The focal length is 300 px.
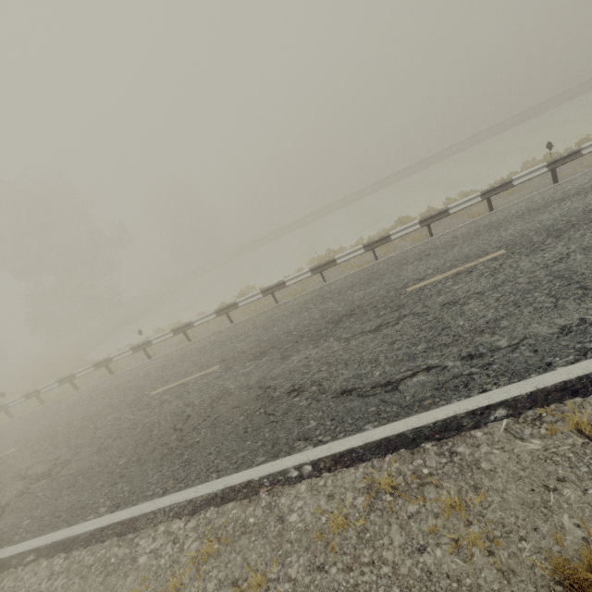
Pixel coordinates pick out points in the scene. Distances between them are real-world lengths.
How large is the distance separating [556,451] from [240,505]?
145 inches

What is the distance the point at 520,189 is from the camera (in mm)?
11062

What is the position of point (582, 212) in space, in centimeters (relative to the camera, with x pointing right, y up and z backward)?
(633, 185, -655)

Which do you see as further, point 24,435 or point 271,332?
point 24,435

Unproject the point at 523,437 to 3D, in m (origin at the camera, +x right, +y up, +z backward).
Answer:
(2.42, -1.51, -3.15)

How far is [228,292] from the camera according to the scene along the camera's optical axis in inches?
877

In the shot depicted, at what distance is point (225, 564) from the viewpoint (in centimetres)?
338

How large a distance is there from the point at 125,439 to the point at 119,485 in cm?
149

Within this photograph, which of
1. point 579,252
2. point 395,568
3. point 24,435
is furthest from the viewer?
point 24,435

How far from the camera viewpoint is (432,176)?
3161 centimetres

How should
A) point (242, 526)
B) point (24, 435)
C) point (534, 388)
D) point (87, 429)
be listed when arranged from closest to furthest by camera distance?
point (534, 388), point (242, 526), point (87, 429), point (24, 435)

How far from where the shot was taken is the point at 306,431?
4.43m

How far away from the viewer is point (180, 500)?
436cm

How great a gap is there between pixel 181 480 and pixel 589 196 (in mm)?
10643

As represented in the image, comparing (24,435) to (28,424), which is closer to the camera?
(24,435)

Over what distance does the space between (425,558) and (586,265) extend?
201 inches

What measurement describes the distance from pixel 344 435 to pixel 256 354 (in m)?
3.84

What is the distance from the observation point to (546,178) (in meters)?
10.9

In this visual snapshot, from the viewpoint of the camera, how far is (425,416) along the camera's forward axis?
3.76 metres
